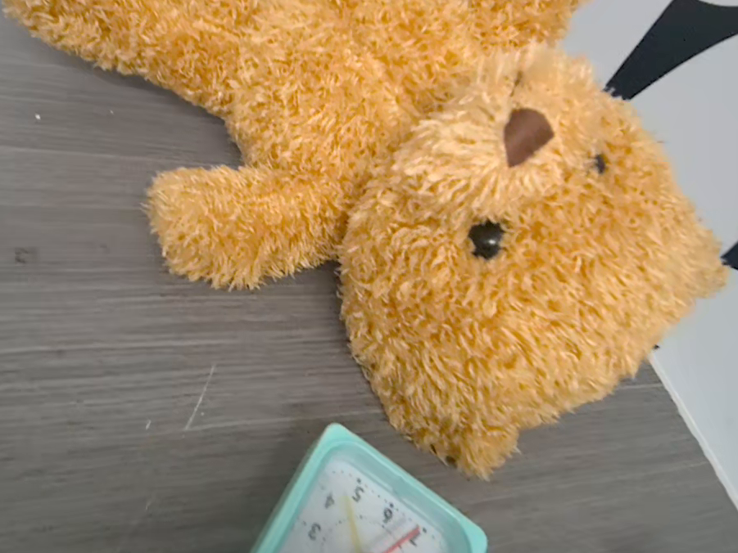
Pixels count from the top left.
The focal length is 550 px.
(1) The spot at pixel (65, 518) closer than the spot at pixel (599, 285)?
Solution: Yes.
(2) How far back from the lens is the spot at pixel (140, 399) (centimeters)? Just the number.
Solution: 18.1
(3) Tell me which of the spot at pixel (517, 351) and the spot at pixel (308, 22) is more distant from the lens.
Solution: spot at pixel (308, 22)
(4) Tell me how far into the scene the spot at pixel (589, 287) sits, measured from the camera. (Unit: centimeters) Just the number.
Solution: 18.5
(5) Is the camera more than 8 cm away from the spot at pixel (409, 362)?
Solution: Yes.
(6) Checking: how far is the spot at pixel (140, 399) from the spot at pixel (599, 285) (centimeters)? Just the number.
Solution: 15.6
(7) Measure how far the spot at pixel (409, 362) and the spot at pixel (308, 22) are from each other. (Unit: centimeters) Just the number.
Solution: 13.4
